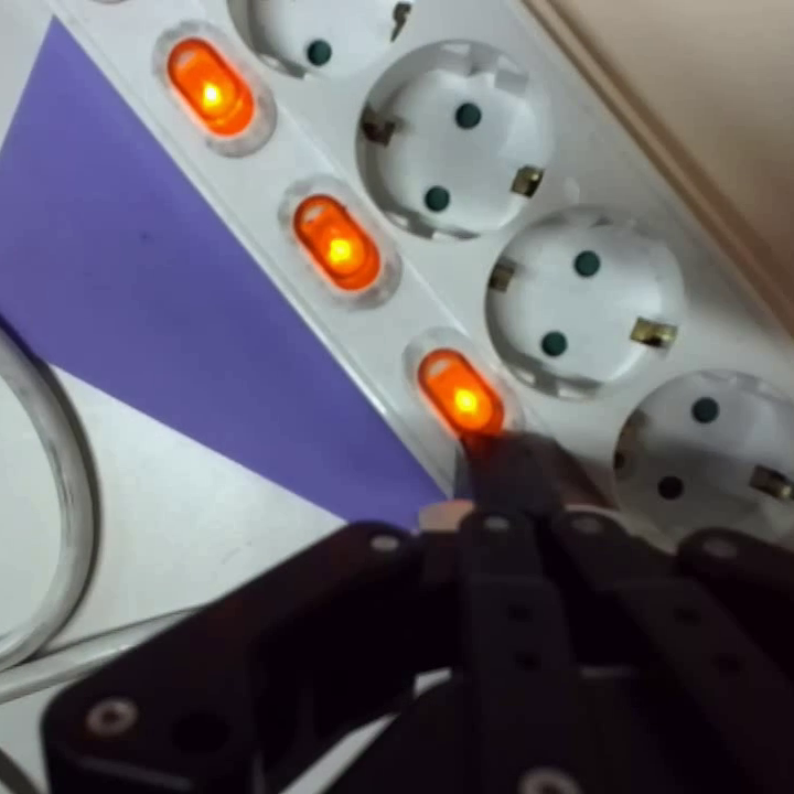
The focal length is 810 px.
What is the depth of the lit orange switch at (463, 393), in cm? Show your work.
Real span ≈ 1.2 cm
Edges: (438, 415), (483, 376)
Apparent span = sqrt((483 - 438)^2 + (415 - 376)^2) = 60 px
Depth = focal length * real span / apparent span = 810 * 1.2 / 60 = 16.2 cm
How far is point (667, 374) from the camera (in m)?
0.166
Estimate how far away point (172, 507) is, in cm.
22.4
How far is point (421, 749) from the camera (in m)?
0.085
